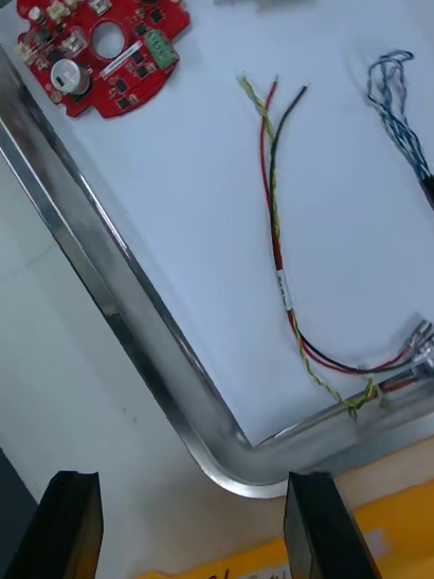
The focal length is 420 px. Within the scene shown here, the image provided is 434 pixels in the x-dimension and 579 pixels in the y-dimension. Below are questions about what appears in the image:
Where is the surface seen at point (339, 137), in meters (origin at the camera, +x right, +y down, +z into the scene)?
(0.064, -0.080, 0.220)

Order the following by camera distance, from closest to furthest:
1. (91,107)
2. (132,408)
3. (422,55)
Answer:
(422,55) → (91,107) → (132,408)

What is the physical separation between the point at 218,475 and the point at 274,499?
5.5 centimetres

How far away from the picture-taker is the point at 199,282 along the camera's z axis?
9.67 inches

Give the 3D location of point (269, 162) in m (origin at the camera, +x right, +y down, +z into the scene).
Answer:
(0.028, -0.069, 0.227)

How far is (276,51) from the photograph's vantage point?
21.5cm

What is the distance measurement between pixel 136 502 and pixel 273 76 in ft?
0.91

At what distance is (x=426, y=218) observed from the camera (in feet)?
0.73

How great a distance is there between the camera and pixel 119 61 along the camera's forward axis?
8.69 inches

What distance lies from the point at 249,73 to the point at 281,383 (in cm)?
17.4

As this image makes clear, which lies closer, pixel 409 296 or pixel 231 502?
pixel 409 296

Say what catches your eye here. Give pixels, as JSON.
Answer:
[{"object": "red-and-yellow cable", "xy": [277, 258]}, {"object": "blue-and-white cable", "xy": [416, 155]}]

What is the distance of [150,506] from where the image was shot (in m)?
0.28

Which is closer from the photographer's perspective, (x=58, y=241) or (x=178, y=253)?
(x=58, y=241)

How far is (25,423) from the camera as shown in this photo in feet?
0.93

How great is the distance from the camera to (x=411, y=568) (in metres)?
0.19

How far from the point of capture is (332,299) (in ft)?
0.78

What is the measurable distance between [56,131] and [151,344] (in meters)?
0.14
